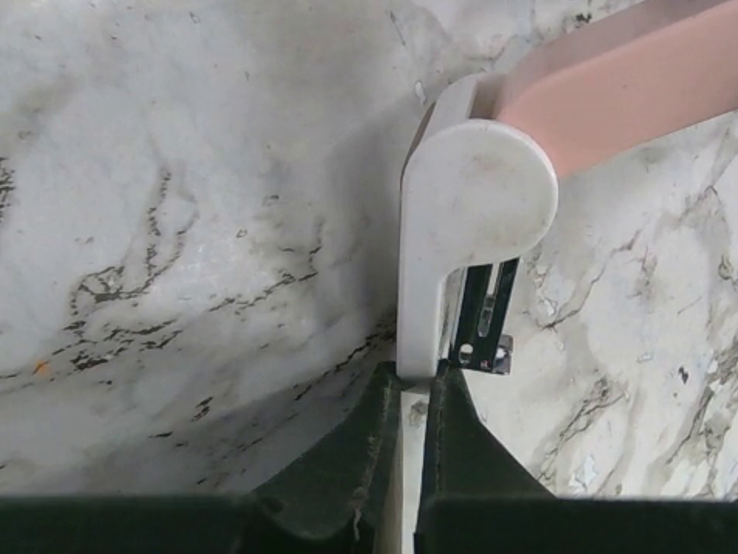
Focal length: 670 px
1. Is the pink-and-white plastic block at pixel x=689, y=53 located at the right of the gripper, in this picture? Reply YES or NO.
YES
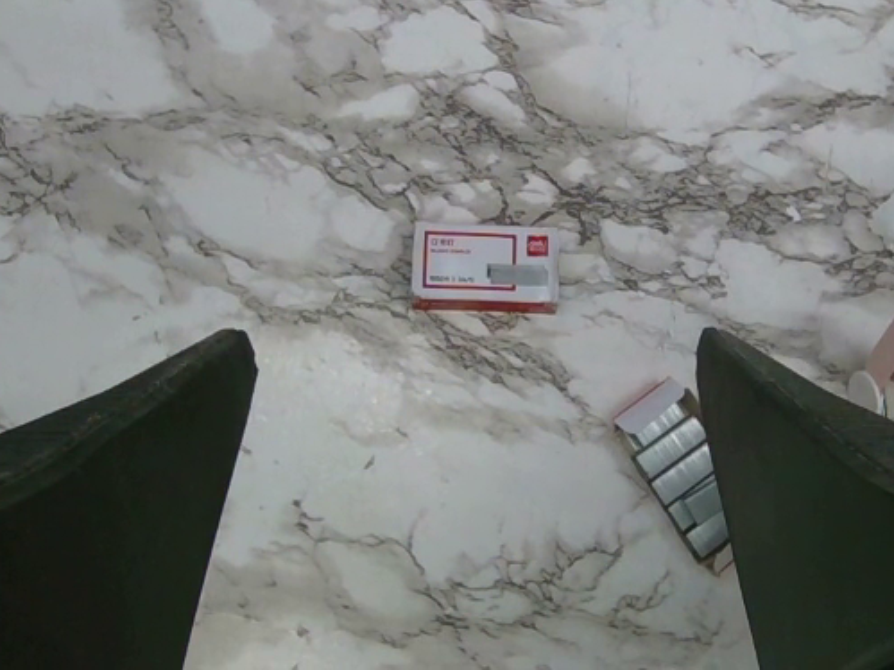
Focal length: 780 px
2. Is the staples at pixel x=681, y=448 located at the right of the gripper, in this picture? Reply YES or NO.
YES
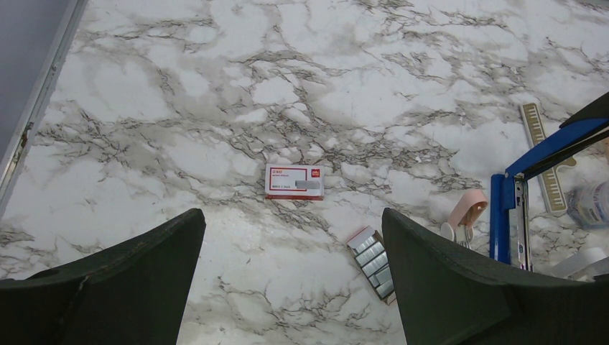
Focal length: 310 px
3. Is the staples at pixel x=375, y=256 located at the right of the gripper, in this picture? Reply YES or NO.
YES
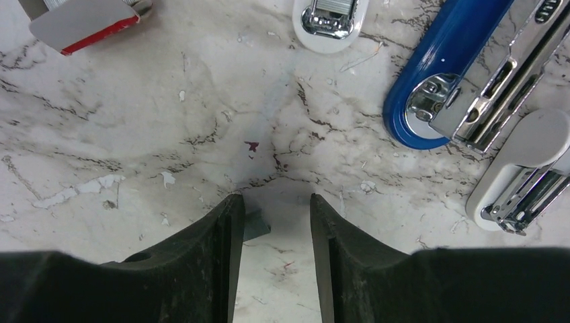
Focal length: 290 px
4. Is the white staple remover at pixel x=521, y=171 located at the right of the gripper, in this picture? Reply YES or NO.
YES
